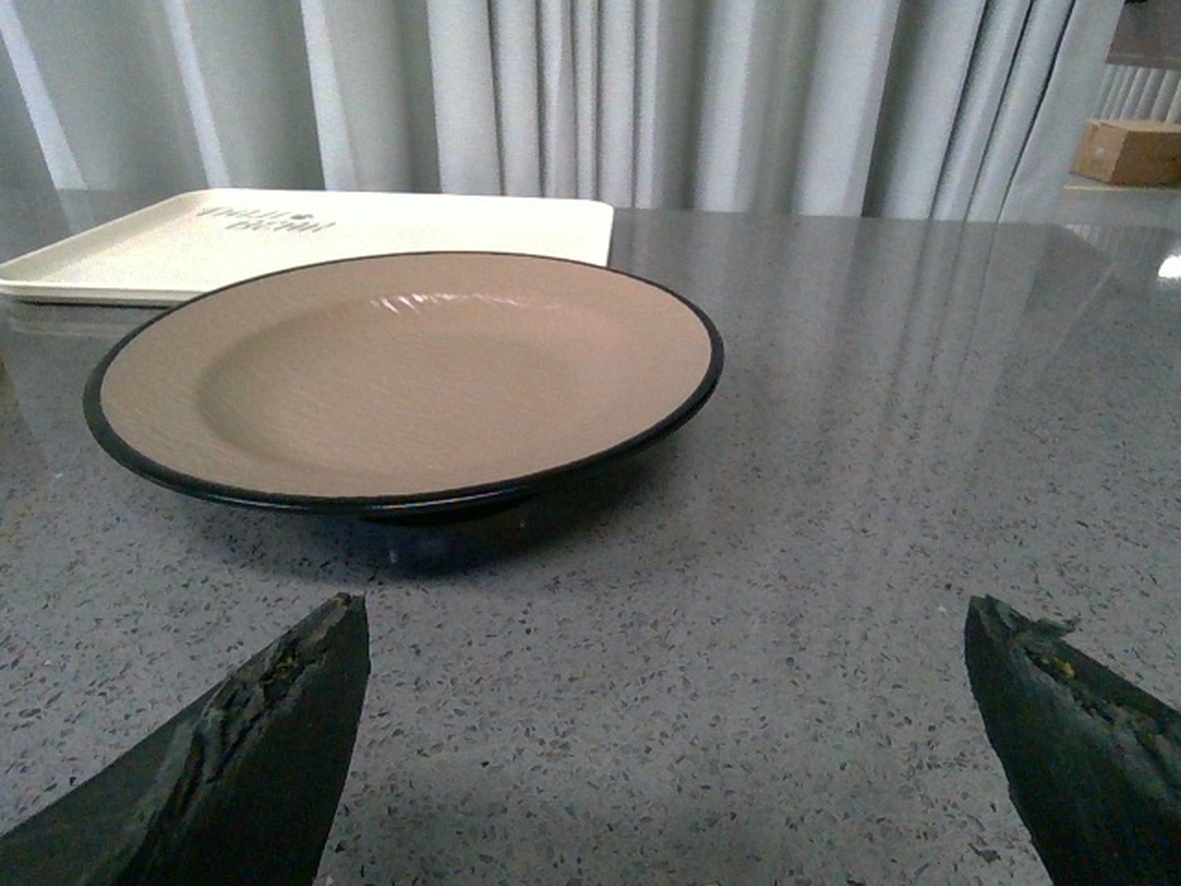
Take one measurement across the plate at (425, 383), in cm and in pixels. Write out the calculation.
Real size ~ 20.2 cm
Edge pixels: (89, 384), (715, 384)
Apparent size = 715 - 89 = 626 px
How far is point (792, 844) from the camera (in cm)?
15.9
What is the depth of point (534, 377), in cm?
30.9
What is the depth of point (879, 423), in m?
0.330
